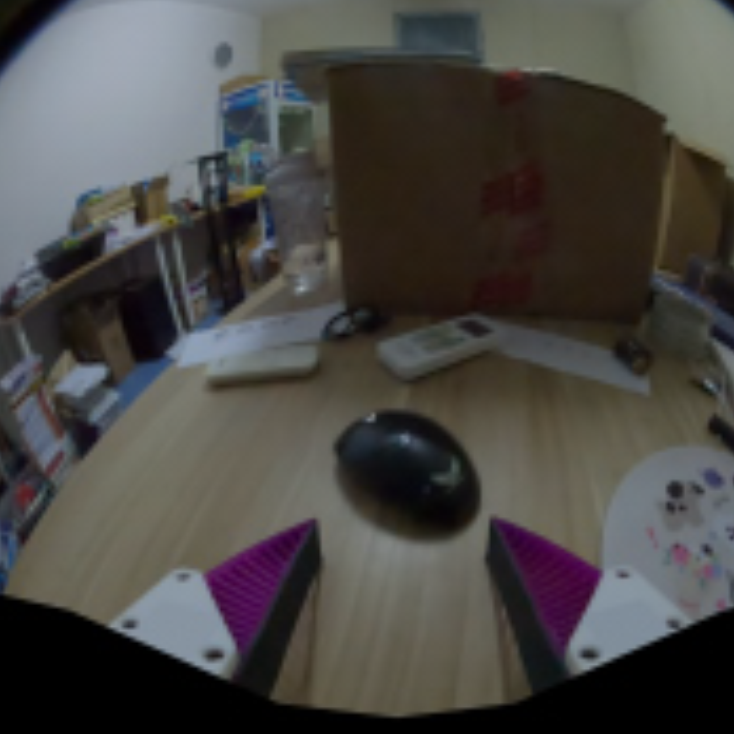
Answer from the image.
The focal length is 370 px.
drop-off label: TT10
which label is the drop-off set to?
The drop-off label is TT10.

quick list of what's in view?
mouse, cardboard box, papers, white remote-like device, clear bottle, patterned round mat, gripper fingers

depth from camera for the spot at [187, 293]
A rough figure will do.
2.26 m.

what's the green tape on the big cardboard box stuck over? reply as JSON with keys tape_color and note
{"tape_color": "red", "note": "The tape on the box is red, not green; it runs down the side facing the camera."}

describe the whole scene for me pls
A gripper with purple ribbed fingers is open over a wood-grain tabletop in a cluttered room. A dark rounded object sits in front of it, with papers, a white remote-like device and a big box further back. Shelves and side tables piled with stuff line the left side of the room.

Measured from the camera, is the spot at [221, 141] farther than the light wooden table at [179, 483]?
Yes.

